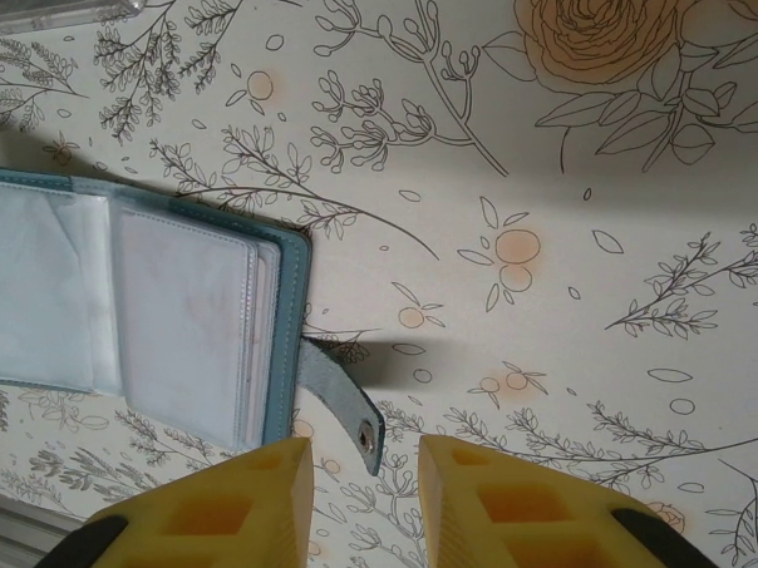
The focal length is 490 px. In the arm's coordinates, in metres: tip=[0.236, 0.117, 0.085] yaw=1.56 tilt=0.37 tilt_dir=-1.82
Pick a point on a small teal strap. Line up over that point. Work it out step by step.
Small teal strap: pixel (321, 375)
Going straight down, the gripper lands at: (444, 304)
Gap right in the image ≈ -0.043 m
Gap up in the image ≈ -0.033 m
Image right, in the arm's axes = (cos(yaw), sin(yaw)) = (cos(1.56), sin(1.56)) = (0.011, 1.000)
Image up, in the arm's axes = (-sin(yaw), cos(yaw)) = (-1.000, 0.011)
Move = gap right × image right + gap up × image up = -0.043 × (0.011, 1.000) + (-0.033) × (-1.000, 0.011) = (0.033, -0.043) m
Target = tip + move = (0.236, 0.117) + (0.033, -0.043) = (0.269, 0.074) m
Distance to move = √(0.033² + (-0.043)²) = 0.054 m
Lined up before moving (within 0.02 m)? 0.054 ≥ 0.02, so no
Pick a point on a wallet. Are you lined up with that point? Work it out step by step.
Wallet: pixel (151, 297)
Going straight down, the gripper lands at: (444, 304)
Gap right in the image ≈ -0.111 m
Gap up in the image ≈ -0.008 m
Image right, in the arm's axes = (cos(yaw), sin(yaw)) = (cos(1.56), sin(1.56)) = (0.011, 1.000)
Image up, in the arm's axes = (-sin(yaw), cos(yaw)) = (-1.000, 0.011)
Move = gap right × image right + gap up × image up = -0.111 × (0.011, 1.000) + (-0.008) × (-1.000, 0.011) = (0.007, -0.111) m
Target = tip + move = (0.236, 0.117) + (0.007, -0.111) = (0.243, 0.006) m
Distance to move = √(0.007² + (-0.111)²) = 0.111 m
Lined up (within 0.02 m)? 0.111 ≥ 0.02, so no
